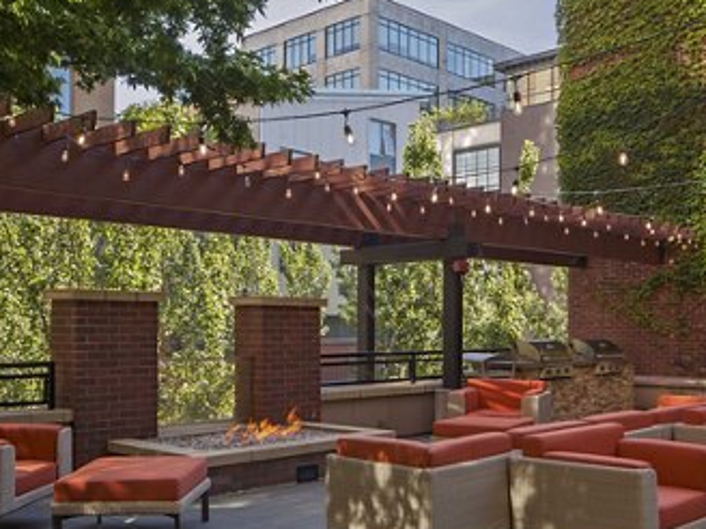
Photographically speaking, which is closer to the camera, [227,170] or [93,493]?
[93,493]

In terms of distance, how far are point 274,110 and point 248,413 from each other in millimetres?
26932

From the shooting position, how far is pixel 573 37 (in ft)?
56.3

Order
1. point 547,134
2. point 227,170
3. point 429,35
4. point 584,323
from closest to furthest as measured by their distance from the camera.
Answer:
point 227,170 < point 584,323 < point 547,134 < point 429,35

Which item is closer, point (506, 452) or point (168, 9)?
point (506, 452)

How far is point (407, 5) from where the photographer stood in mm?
43821

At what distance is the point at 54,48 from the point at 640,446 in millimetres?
4168

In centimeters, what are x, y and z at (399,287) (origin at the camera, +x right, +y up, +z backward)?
(115, -57, -2082)

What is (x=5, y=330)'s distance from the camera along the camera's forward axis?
15145mm

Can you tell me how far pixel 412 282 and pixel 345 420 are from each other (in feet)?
34.3

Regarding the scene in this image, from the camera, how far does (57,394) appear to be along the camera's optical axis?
26.4ft

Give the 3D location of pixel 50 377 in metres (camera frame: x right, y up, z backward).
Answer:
(-2.82, -1.07, -8.15)

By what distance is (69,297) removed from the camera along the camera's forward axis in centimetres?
799

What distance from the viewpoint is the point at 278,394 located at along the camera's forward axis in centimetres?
930

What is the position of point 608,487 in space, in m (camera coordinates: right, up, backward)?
(1.43, -1.25, -4.59)

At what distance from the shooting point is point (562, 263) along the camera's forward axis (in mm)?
15708

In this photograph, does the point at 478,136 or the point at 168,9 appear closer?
the point at 168,9

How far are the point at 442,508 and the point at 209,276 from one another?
1409 cm

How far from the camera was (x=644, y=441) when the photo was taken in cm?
551

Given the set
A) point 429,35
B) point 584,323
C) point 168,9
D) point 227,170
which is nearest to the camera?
point 168,9

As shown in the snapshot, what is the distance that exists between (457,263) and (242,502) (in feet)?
17.2

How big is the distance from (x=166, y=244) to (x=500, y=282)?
339 inches

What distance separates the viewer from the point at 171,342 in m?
18.8
